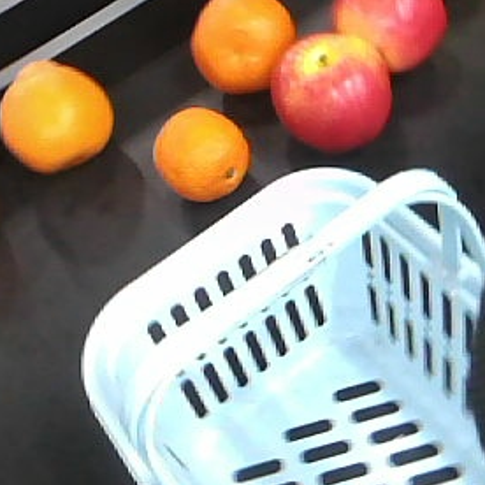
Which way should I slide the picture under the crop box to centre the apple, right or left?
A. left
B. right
A.
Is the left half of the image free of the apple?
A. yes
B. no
A.
